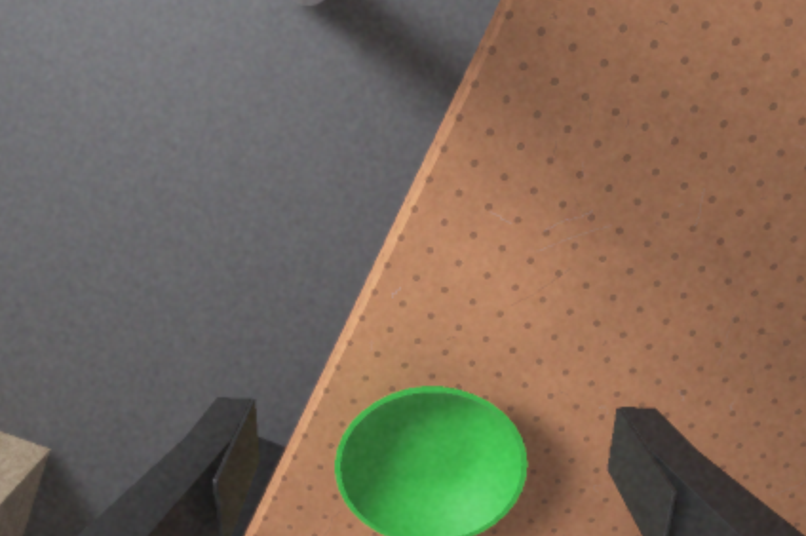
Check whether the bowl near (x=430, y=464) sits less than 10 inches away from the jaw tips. yes
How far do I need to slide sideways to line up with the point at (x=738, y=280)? right by 16.1 centimeters
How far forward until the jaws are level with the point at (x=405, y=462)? 13.0 centimeters
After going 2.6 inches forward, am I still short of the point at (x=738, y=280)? yes
